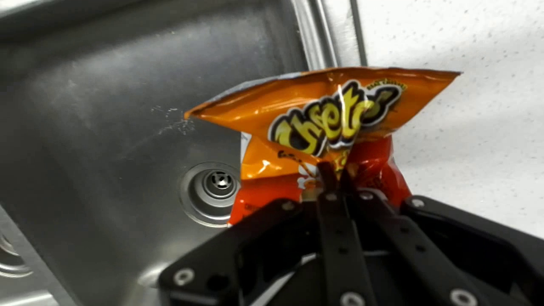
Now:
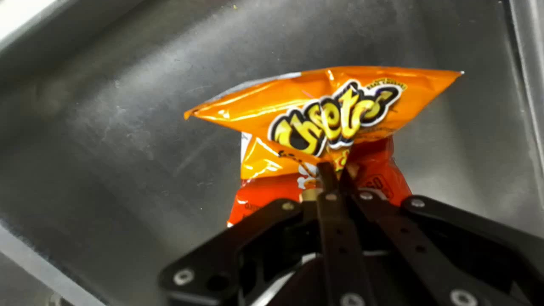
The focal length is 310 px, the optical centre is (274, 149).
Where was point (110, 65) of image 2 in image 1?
[72, 48]
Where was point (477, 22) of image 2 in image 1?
hidden
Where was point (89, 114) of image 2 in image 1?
[45, 80]
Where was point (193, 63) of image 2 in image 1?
[136, 64]
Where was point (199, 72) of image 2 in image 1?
[139, 71]
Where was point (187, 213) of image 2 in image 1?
[107, 179]
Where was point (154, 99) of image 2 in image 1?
[100, 82]
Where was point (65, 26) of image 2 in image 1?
[38, 16]
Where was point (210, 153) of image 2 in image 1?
[136, 135]
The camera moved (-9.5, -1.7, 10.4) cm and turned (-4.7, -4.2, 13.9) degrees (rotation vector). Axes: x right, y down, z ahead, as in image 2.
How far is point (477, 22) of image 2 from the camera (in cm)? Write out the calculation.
Match in image 1: hidden, so can't triangulate
Depth ~ 20.2 cm
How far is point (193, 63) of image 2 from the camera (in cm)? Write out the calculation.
Match in image 1: (136, 64)
Lens distortion: small
With the camera's turn undone = (136, 64) rotated by (4.7, 4.2, -13.9) degrees = (141, 72)
Shift in x = 141 - 193 = -52 px
Pixels from centre = 141 - 274 = -133 px
Depth = (focal length * move right - pixels from centre * move ahead) / shift = (310 * (-9.5) - (-133) * 10.4) / (-52) = (-2945 - (-1383.2)) / (-52) = -1561.8 / (-52) = 30.0 cm
